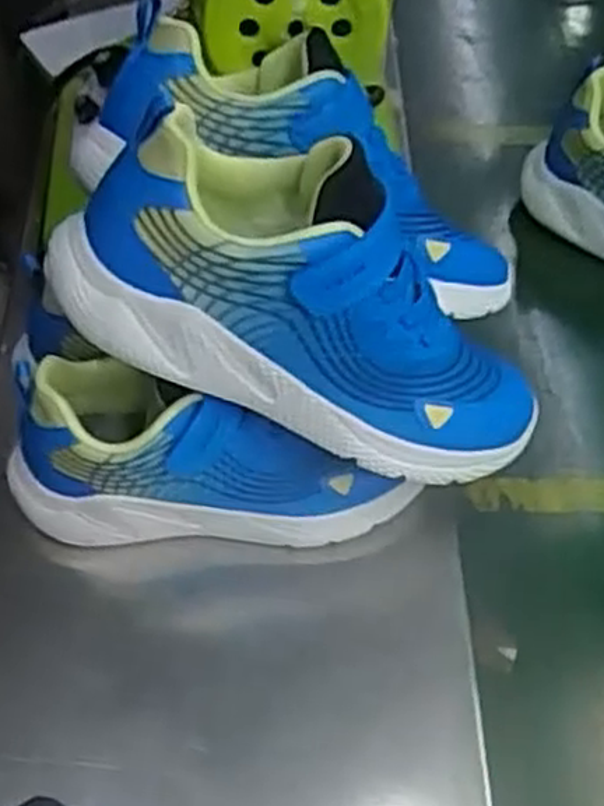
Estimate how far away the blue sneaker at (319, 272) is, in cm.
46.0
